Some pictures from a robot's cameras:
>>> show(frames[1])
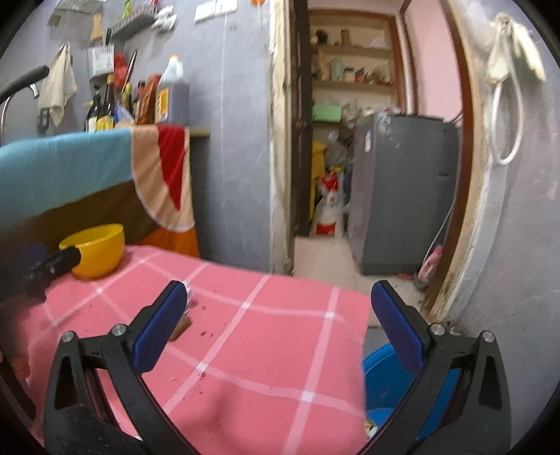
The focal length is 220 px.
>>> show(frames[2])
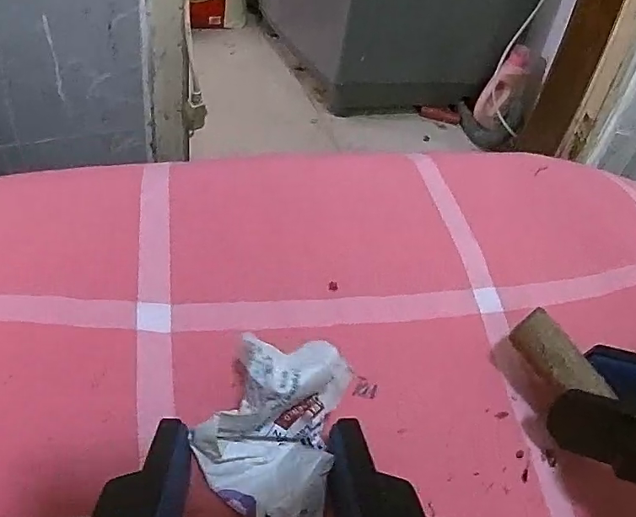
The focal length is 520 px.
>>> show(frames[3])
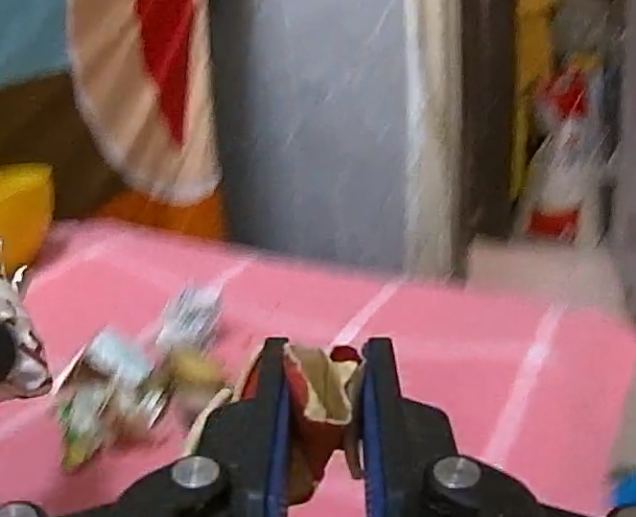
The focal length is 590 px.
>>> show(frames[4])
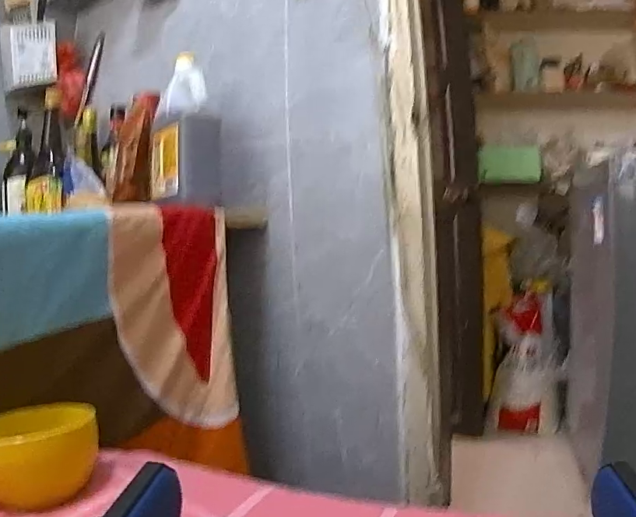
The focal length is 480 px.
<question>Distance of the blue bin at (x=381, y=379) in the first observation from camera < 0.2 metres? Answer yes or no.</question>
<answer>no</answer>
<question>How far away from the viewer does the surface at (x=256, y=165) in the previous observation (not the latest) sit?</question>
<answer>0.813 metres</answer>
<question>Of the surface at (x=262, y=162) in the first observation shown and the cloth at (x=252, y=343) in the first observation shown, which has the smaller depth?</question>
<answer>the cloth at (x=252, y=343) in the first observation shown</answer>
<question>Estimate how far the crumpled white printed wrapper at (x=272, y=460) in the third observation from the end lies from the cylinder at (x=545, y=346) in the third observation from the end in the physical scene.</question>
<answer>0.080 metres</answer>
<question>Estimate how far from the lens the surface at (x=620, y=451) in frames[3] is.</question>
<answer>0.823 metres</answer>
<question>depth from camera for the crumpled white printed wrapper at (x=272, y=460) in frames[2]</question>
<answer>0.109 metres</answer>
